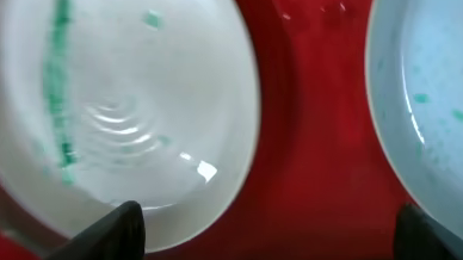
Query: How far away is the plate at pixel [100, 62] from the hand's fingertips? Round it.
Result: 15 cm.
